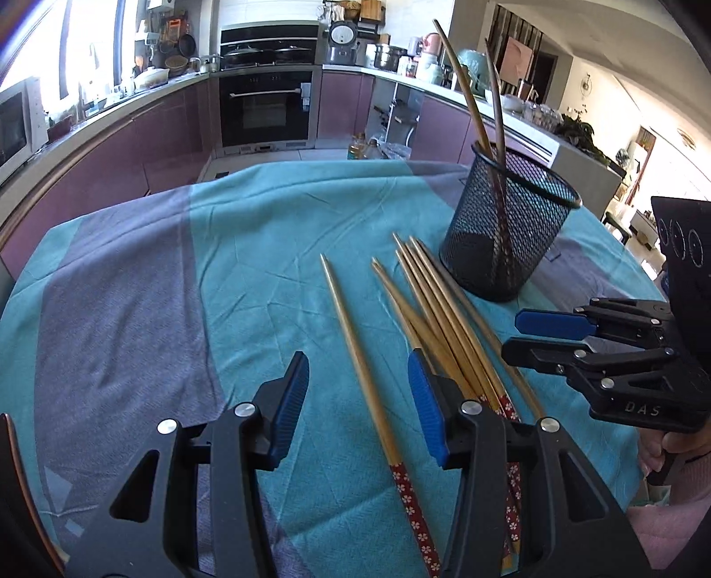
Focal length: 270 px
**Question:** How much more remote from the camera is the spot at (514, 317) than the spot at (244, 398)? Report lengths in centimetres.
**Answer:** 6.2 cm

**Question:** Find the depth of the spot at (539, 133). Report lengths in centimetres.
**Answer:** 57.6 cm

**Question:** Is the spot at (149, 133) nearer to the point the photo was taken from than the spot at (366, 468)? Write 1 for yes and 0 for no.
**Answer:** 0

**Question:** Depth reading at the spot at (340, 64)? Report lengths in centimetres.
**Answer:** 168.8 cm

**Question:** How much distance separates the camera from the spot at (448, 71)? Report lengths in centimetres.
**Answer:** 109.1 cm

